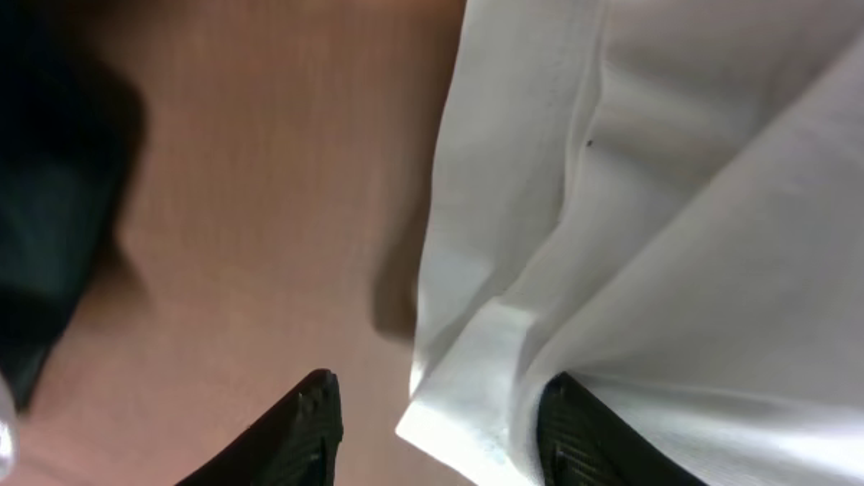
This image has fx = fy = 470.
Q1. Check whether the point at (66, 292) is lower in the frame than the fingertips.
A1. no

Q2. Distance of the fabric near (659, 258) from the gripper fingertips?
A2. 5.1 centimetres

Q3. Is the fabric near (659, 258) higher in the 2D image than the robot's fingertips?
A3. yes

